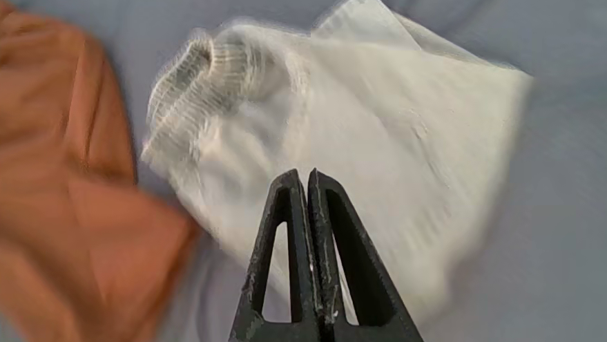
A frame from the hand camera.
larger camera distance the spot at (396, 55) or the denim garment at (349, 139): the spot at (396, 55)
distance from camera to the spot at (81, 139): 49 cm
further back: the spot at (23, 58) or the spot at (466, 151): the spot at (23, 58)
